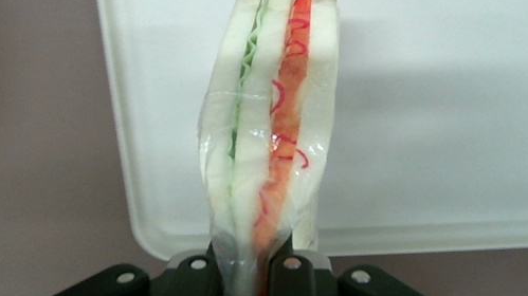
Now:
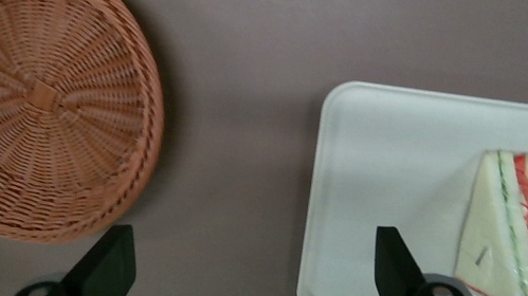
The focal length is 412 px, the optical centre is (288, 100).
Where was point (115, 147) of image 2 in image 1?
out of view
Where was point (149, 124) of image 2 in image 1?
out of view
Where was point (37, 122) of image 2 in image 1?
out of view
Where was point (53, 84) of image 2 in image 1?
out of view
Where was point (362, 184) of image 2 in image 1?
[182, 64]
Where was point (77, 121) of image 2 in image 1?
out of view
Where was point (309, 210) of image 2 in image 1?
[119, 116]
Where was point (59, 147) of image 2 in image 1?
out of view
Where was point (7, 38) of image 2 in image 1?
out of view
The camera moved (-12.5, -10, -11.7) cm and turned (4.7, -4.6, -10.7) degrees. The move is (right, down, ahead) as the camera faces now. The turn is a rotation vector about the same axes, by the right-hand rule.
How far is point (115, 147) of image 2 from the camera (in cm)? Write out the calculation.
Match in image 1: out of view, so can't triangulate
Depth by eye ≈ 43.4 cm
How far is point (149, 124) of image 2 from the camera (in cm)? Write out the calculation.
Match in image 1: out of view, so can't triangulate
Depth by eye ≈ 37.8 cm
